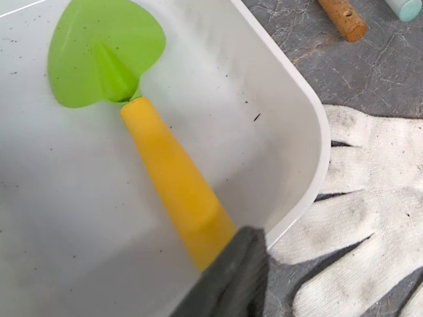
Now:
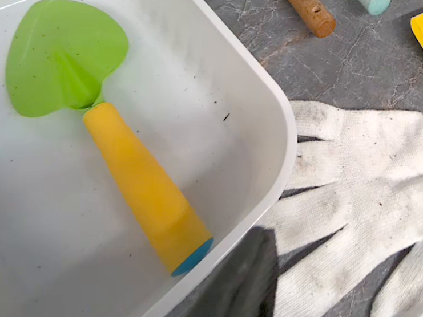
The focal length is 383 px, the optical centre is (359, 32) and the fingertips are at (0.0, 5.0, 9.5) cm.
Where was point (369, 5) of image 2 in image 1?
[400, 11]
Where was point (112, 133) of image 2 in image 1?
[147, 128]
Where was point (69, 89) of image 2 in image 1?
[108, 82]
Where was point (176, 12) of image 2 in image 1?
[212, 10]
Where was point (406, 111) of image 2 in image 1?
out of view
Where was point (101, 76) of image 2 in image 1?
[139, 70]
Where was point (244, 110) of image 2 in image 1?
[275, 111]
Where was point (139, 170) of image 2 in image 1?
[173, 166]
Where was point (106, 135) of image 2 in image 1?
[142, 129]
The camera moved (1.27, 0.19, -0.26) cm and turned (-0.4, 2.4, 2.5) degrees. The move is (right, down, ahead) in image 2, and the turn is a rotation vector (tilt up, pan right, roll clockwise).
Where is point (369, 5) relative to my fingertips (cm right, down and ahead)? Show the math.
In image 1: (400, 11)
Lens distortion: small
With the camera's turn undone = (400, 11) rotated by (0.4, -2.4, -2.5) degrees = (383, 7)
Parallax in x = 383 - 369 = 14 px
Pixels from centre = 383 - 359 = 24 px
Depth = (focal length * move right - pixels from centre * move ahead) / parallax = (383 * 1.27 - 24 * (-0.26)) / 14 = (486.41 - (-6.24)) / 14 = 492.65 / 14 = 35.2 cm
Right of the camera ~ 0.9 cm
Down from the camera ~ -2.3 cm
From the fingertips = (right, down, depth) - fingertips = (0.9, -2.3, 35.2) - (0.0, 5.0, 9.5) = (0.9, -7.3, 25.7) cm
Between the fingers? no
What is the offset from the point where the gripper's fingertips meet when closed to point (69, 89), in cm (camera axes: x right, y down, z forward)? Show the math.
In image 1: (108, 82)
Lens distortion: small
With the camera's turn undone = (108, 82) rotated by (0.4, -2.4, -2.5) degrees = (87, 92)
Parallax in x = 87 - 69 = 18 px
Pixels from centre = 87 - 359 = -272 px
Depth = (focal length * move right - pixels from centre * move ahead) / parallax = (383 * 1.27 - (-272) * (-0.26)) / 18 = (486.41 - 70.72) / 18 = 415.69 / 18 = 23.1 cm
Right of the camera = (x - centre x) * depth / focal length = (69 - 359) * 23.1 / 383 = -17.5 cm
Down from the camera = (y - centre y) * depth / focal length = (89 - 32) * 23.1 / 383 = 3.4 cm
From the fingertips = (right, down, depth) - fingertips = (-17.5, 3.4, 23.1) - (0.0, 5.0, 9.5) = (-17.5, -1.6, 13.6) cm
Between the fingers? no
